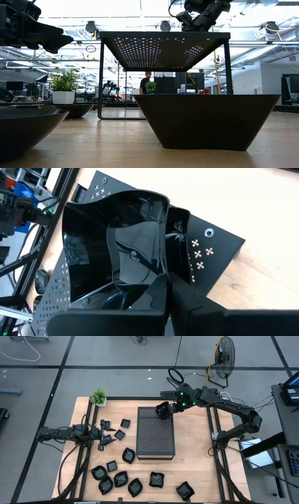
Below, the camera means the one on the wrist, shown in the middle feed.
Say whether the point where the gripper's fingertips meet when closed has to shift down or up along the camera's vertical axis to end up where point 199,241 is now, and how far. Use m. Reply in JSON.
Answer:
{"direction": "up", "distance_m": 0.029}

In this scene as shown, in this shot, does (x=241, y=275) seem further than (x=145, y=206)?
Yes

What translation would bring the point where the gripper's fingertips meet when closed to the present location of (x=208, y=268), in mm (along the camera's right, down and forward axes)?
(44, -4, 33)

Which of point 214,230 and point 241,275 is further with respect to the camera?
point 241,275

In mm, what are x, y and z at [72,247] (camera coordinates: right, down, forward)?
(-77, -6, 149)

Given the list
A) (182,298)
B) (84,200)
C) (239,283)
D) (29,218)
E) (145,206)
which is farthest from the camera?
(29,218)

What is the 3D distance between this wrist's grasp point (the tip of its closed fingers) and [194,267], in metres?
0.052

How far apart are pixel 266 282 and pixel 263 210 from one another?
0.121 meters

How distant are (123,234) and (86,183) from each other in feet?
1.423

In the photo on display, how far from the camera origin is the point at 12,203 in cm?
33.6

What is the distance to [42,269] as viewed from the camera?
549 mm

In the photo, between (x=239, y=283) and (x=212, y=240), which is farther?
(x=239, y=283)

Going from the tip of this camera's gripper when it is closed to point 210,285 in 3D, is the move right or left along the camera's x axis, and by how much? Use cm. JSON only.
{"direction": "right", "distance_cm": 4.5}

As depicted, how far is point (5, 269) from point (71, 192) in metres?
0.352

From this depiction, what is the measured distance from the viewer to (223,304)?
0.269 m

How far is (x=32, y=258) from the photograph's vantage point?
0.569m

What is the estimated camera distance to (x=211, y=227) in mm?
143

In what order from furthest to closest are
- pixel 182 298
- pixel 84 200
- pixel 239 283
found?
pixel 239 283, pixel 84 200, pixel 182 298

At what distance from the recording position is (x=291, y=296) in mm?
227

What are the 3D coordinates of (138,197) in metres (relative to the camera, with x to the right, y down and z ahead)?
(-0.010, -0.047, 0.128)

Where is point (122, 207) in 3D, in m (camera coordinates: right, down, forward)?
(-0.025, -0.042, 0.139)

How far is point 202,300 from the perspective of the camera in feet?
0.211

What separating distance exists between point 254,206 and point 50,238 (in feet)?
2.059

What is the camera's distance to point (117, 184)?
20.4cm

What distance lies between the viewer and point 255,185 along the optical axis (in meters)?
0.262

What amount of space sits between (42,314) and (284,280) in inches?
16.15

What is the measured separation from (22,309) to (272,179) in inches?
35.12
